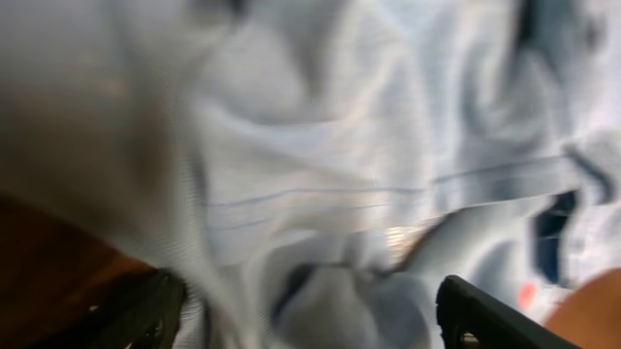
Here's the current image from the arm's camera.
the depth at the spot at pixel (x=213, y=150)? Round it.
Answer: I'd estimate 9 cm.
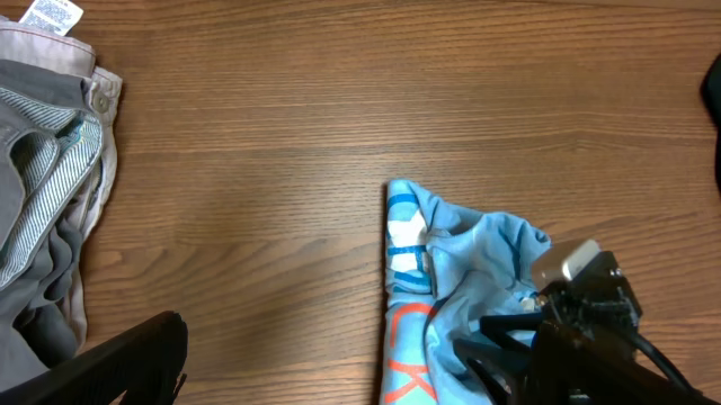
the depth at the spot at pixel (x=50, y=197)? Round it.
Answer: I'd estimate 26 cm.
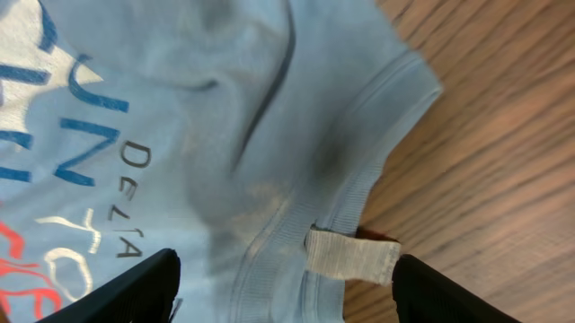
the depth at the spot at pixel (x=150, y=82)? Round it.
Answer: I'd estimate 14 cm.
